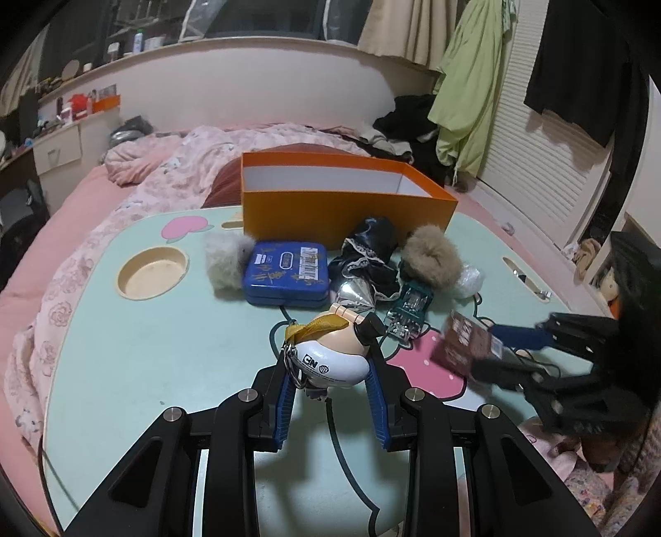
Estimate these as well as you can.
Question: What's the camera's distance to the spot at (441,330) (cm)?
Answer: Estimated at 19.2 cm.

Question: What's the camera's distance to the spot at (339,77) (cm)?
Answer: Estimated at 103.6 cm.

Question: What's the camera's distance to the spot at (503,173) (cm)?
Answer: Estimated at 83.3 cm.

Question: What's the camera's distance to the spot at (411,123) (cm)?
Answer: Estimated at 107.4 cm.

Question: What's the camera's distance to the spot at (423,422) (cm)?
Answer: Estimated at 6.2 cm.

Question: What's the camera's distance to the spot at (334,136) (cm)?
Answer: Estimated at 111.0 cm.

